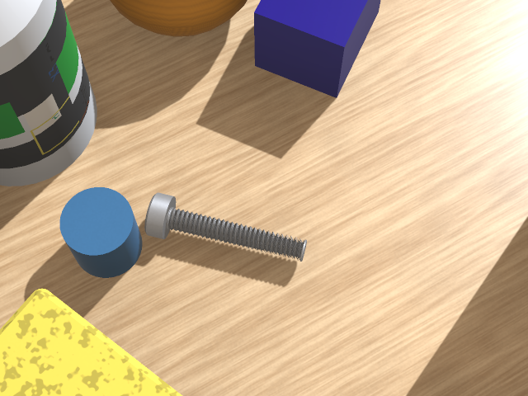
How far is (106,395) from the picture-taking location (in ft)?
0.825

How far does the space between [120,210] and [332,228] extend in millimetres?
75

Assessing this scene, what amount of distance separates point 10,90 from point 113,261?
65 millimetres

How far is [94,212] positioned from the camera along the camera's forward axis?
11.36 inches

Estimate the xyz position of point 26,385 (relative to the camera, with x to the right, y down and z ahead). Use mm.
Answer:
(-68, 54, 253)

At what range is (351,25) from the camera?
30.3 centimetres

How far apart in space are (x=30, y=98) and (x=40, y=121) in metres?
0.015

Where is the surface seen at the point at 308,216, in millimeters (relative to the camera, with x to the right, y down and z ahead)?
(16, 7, 313)

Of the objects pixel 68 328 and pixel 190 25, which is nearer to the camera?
pixel 68 328

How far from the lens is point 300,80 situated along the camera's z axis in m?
0.332

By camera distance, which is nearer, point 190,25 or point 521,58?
point 190,25

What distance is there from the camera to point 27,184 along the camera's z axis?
317mm

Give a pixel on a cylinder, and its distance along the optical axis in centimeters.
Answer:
(101, 232), 28.6 centimeters

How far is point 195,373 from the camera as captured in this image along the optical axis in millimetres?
291

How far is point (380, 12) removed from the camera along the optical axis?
13.66 inches

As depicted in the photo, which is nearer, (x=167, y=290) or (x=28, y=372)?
(x=28, y=372)

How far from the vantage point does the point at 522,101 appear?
33.1 cm

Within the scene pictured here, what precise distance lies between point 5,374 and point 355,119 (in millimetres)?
154
